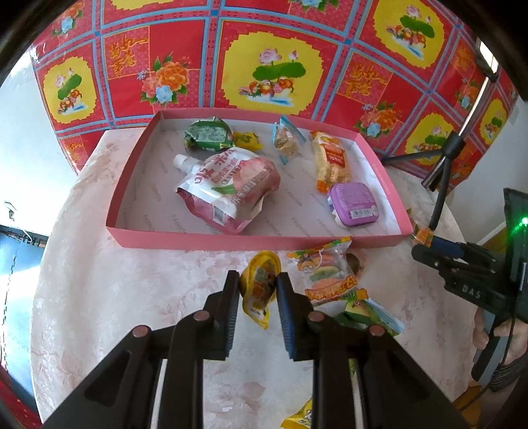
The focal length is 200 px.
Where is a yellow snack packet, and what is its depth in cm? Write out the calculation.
Pixel: (259, 288)
Opposite edges: (251, 319), (265, 250)
Size in the image = sqrt((265 - 251)^2 + (319 - 250)^2) = 70 px
Actual size: about 4.1 cm
Distance = focal length * actual size / size in the image = 200 * 4.1 / 70 = 11.7 cm
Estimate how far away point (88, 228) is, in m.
0.140
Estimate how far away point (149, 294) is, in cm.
12.8
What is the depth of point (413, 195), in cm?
26.1
